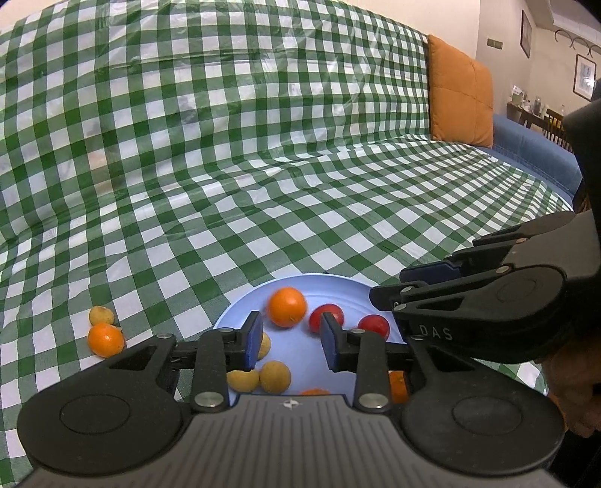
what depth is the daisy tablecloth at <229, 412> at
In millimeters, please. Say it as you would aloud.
Can't see any daisy tablecloth

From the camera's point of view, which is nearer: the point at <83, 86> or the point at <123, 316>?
The point at <123, 316>

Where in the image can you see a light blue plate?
<331, 289>

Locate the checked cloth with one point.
<225, 169>

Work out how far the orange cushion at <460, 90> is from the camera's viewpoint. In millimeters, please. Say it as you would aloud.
Eight hundred thirty-four millimetres

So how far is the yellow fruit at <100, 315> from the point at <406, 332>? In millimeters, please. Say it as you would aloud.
Two hundred eighty-eight millimetres

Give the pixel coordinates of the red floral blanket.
Can't see any red floral blanket

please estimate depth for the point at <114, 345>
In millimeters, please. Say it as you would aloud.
Two hundred twenty-two millimetres

